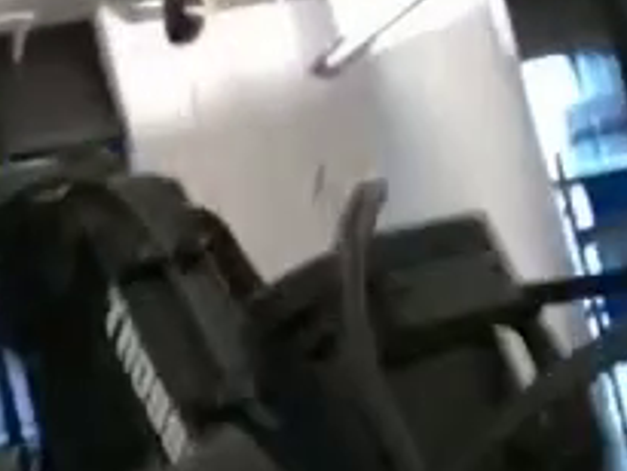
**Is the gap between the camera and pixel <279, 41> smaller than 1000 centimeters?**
yes

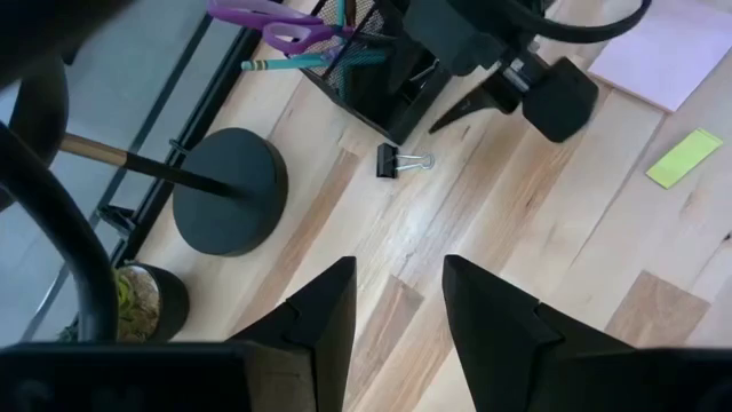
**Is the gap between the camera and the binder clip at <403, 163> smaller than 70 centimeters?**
yes

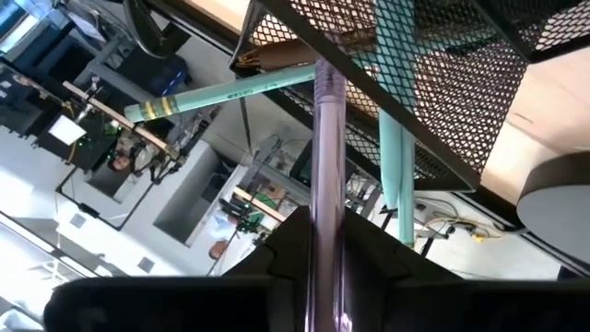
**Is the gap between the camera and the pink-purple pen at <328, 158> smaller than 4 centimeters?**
no

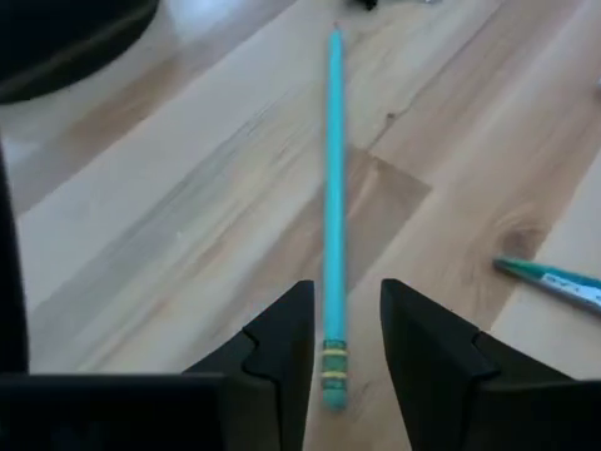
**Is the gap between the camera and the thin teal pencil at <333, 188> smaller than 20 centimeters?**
yes

